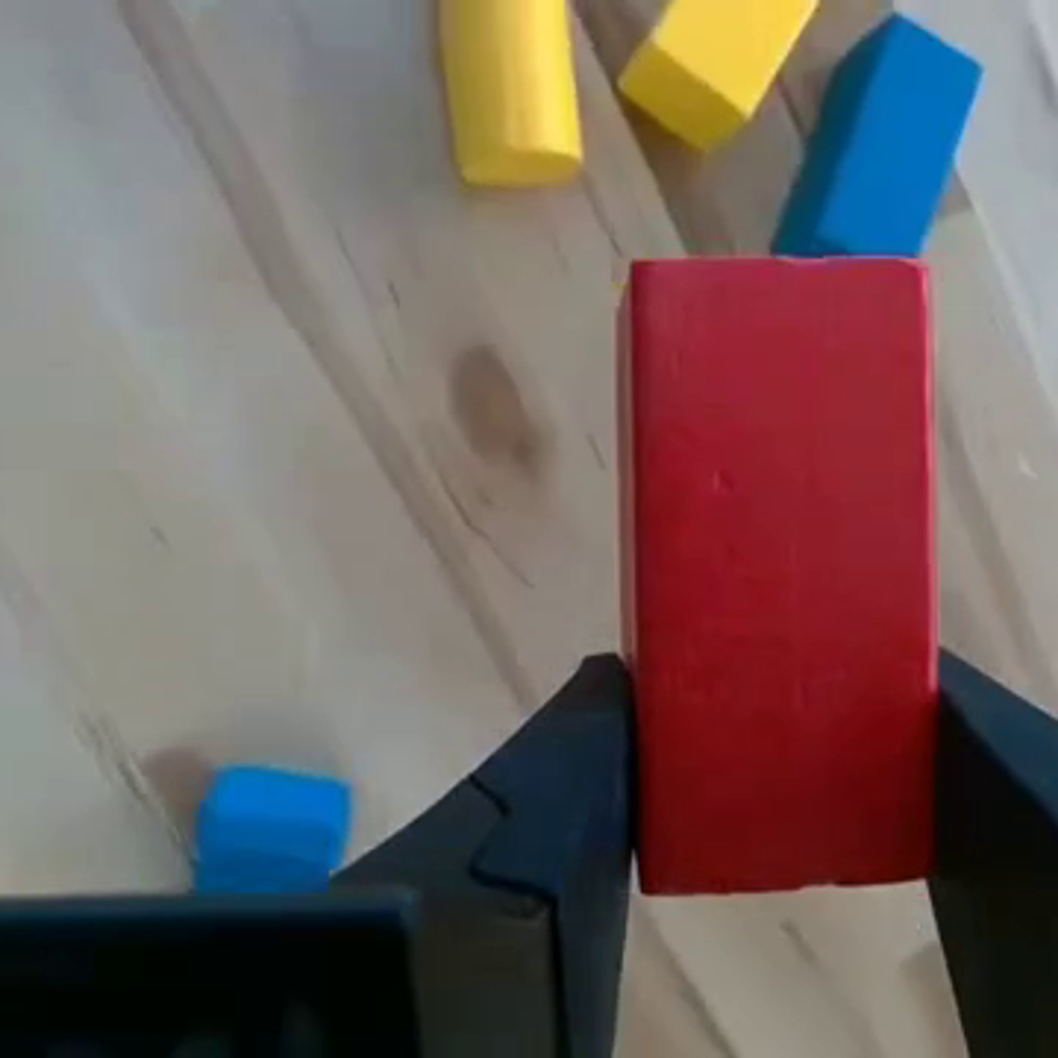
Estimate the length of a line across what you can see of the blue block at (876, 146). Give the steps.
Real span ≈ 3.9 cm
Endpoints: (815, 126), (954, 172)
Apparent span = sqrt((954 - 815)^2 + (172 - 126)^2) = 146 px
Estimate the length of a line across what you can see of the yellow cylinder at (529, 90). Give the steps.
Real span ≈ 2.9 cm
Endpoints: (449, 97), (575, 86)
Apparent span = sqrt((575 - 449)^2 + (97 - 86)^2) = 126 px
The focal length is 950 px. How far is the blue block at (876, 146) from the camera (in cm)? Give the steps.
Distance = focal length * real span / apparent span = 950 * 3.9 / 146 = 25.4 cm
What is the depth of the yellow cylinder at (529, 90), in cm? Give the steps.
Distance = focal length * real span / apparent span = 950 * 2.9 / 126 = 21.9 cm
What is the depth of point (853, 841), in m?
0.090
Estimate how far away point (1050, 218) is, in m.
0.294
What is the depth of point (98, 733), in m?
0.217
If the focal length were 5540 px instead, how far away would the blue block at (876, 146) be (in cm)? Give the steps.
Distance = focal length * real span / apparent span = 5540 * 3.9 / 146 = 148.0 cm
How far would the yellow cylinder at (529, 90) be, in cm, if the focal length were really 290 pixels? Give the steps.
Distance = focal length * real span / apparent span = 290 * 2.9 / 126 = 6.7 cm
